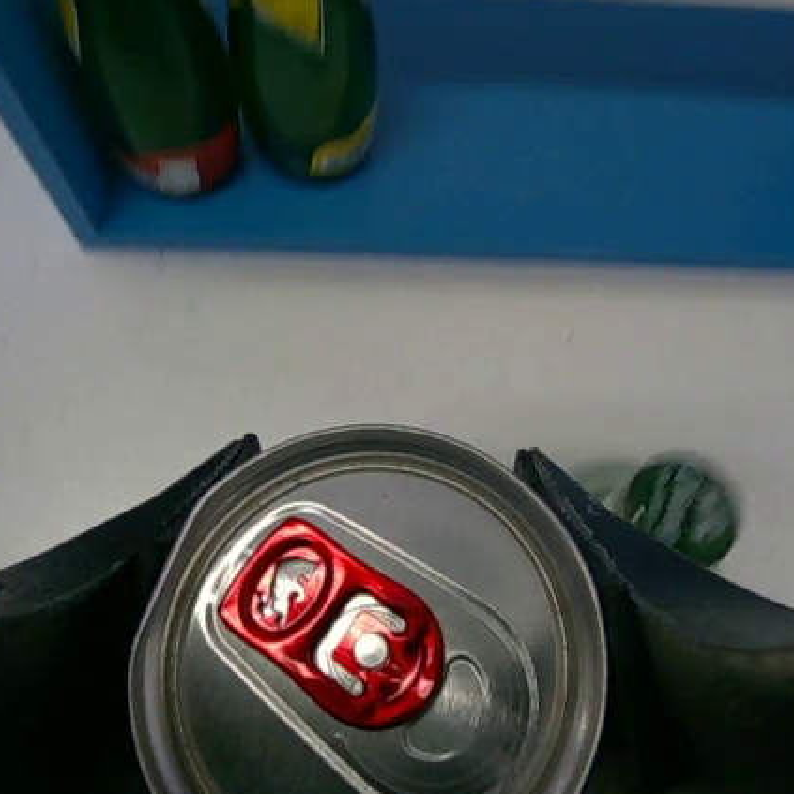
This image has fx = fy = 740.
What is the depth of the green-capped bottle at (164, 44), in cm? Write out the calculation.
Physical span ≈ 6.0 cm
Endpoints: (83, 71), (217, 28)
Span in pixels = √((217 − 83)² + (71 − 28)²) = 141 px
Depth = focal length × physical span ÷ span in pixels = 740 × 6.0 ÷ 141 = 31.5 cm
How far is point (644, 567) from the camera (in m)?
0.09
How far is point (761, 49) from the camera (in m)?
0.46
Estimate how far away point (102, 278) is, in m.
0.38
